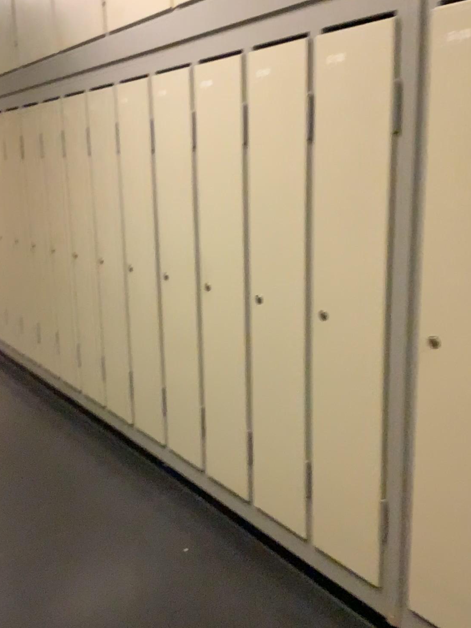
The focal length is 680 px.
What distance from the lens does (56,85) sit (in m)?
3.52

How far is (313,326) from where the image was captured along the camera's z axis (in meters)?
2.11

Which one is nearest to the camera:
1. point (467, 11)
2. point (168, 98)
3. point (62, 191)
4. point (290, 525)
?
point (467, 11)

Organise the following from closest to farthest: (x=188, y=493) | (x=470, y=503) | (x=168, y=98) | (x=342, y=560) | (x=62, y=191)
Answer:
(x=470, y=503)
(x=342, y=560)
(x=168, y=98)
(x=188, y=493)
(x=62, y=191)

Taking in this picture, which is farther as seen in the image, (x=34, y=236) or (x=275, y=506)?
(x=34, y=236)

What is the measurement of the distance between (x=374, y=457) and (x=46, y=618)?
1.16 meters

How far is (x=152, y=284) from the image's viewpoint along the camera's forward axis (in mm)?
2950

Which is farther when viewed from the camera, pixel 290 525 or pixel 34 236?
pixel 34 236

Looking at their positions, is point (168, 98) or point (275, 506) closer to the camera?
point (275, 506)

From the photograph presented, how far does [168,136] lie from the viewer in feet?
8.75

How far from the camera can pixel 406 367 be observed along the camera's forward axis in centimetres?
183

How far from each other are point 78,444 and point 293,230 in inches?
75.9

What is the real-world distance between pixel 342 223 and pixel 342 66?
43 centimetres

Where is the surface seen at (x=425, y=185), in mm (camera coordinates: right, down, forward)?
(470, -319, 1707)

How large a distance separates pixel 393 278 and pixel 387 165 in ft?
0.96

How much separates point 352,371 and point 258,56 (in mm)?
1024

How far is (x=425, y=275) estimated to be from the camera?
1740 mm

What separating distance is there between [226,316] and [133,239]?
77 cm

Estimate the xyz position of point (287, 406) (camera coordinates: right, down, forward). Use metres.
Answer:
(0.17, 0.31, 2.28)

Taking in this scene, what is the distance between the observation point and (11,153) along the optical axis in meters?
4.29

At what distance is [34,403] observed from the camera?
4129 millimetres

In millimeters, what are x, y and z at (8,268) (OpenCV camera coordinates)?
(-1568, -314, 4650)

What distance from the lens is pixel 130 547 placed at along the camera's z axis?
8.39 ft
